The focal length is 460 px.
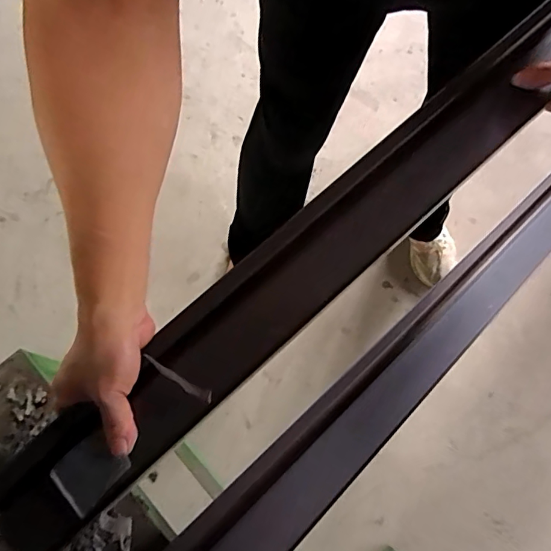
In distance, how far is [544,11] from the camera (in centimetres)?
55.9

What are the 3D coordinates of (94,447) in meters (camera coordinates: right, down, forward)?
(-0.163, 0.155, 0.405)

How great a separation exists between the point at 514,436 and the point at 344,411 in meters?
0.757

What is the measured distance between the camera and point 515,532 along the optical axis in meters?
0.992

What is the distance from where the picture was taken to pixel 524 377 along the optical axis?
111.6 centimetres

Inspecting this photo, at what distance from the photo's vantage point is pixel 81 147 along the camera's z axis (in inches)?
12.86

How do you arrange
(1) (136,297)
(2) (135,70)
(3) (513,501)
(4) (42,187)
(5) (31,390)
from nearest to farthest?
(2) (135,70) → (1) (136,297) → (5) (31,390) → (3) (513,501) → (4) (42,187)

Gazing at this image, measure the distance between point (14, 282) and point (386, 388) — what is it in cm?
106.7

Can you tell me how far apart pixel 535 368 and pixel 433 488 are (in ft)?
1.285

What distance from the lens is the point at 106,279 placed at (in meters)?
0.375

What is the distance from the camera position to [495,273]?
0.698 m

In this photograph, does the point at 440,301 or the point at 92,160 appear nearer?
the point at 92,160

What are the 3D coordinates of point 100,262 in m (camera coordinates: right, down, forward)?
(-0.140, -0.010, 0.370)

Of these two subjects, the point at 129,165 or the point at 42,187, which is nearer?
the point at 129,165

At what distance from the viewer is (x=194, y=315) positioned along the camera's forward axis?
1.490ft

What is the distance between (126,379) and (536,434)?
1042 mm

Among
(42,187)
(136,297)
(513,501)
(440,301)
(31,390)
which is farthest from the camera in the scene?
(42,187)

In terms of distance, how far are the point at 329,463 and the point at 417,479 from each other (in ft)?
2.298

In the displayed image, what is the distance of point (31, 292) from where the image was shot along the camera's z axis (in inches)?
47.38

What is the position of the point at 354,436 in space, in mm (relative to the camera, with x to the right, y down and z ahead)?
(95, 193, 533)

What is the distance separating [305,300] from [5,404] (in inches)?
14.02

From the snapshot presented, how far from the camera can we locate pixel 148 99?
33.1cm
